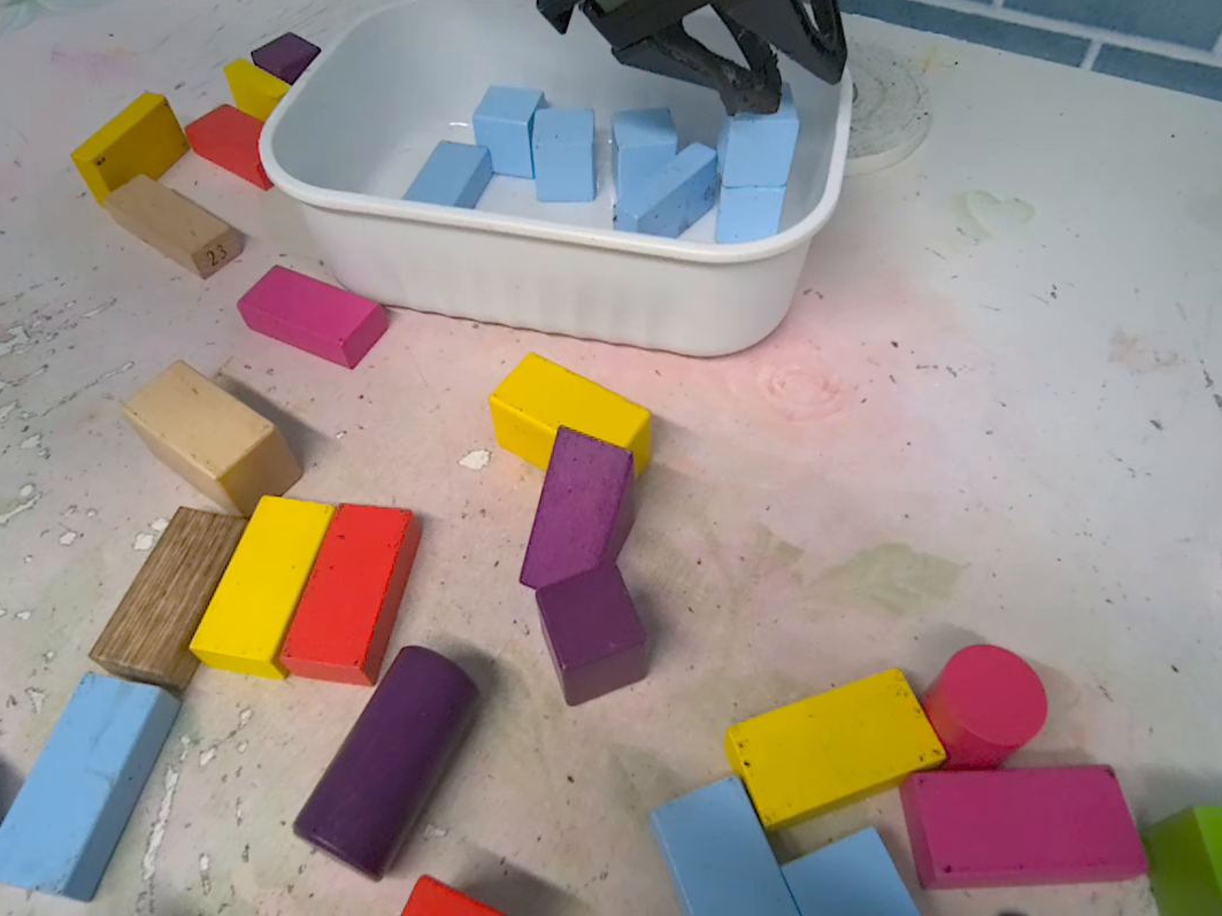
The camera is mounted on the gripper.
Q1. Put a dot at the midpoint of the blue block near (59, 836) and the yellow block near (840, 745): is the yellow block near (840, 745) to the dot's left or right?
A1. right

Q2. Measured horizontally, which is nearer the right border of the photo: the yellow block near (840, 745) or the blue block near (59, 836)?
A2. the yellow block

